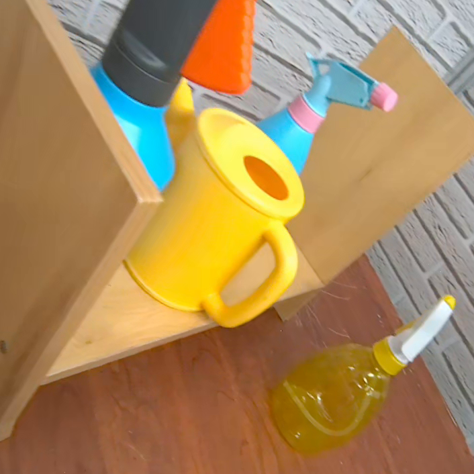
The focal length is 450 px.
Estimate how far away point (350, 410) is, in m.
0.434
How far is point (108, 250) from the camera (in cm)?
19.1
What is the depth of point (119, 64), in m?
0.235
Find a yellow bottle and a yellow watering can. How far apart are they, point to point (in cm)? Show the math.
Yellow bottle: pixel (325, 403), depth ≈ 43.8 cm
Yellow watering can: pixel (231, 196), depth ≈ 29.2 cm
Difference in the image plane ≈ 18.2 cm
Depth difference = 43.8 - 29.2 = 14.6 cm
Straight-line distance = √(difference in the image plane² + depth difference²) = √(18.2² + 14.6²) = 23.3 cm
